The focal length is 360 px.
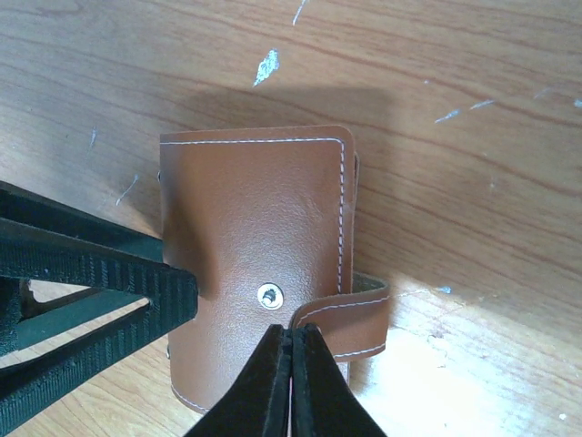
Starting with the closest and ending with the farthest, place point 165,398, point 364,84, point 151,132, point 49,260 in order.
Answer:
1. point 49,260
2. point 364,84
3. point 151,132
4. point 165,398

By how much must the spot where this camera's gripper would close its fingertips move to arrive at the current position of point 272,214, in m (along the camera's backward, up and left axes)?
(-0.011, 0.033, 0.007)

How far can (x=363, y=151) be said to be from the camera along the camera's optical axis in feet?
0.377

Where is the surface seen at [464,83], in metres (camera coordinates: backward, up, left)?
(-0.100, 0.038, -0.049)

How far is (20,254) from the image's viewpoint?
0.283 feet

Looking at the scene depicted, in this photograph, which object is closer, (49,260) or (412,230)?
(49,260)

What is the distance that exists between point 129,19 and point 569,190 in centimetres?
16.8

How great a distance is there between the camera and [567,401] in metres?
0.102

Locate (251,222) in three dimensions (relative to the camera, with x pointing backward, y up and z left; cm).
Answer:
(-11.0, -0.2, 1.2)

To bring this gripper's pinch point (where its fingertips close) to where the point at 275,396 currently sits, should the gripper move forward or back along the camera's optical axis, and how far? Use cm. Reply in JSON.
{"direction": "back", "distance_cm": 3.6}

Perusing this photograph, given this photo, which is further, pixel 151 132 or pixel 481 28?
pixel 151 132

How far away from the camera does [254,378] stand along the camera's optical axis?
0.063 m

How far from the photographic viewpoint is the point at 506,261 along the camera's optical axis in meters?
0.103

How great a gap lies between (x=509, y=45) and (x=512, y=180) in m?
0.036

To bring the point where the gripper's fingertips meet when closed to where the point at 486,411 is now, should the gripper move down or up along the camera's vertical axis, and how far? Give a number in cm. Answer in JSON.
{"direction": "down", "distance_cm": 2.9}

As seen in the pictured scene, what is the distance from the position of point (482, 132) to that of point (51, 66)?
190mm

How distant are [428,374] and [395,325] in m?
0.019

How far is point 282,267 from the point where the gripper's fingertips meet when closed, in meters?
0.022

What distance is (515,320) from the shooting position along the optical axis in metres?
0.104

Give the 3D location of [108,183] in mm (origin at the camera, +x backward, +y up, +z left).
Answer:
(-166, 16, 85)

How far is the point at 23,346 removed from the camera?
135mm

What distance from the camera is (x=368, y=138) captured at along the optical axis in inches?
4.47

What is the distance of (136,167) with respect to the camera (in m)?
0.157

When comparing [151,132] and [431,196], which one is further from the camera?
[151,132]

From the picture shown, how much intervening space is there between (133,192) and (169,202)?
4.5cm

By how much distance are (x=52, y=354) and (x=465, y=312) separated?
0.123 m

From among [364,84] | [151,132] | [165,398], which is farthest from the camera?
[165,398]
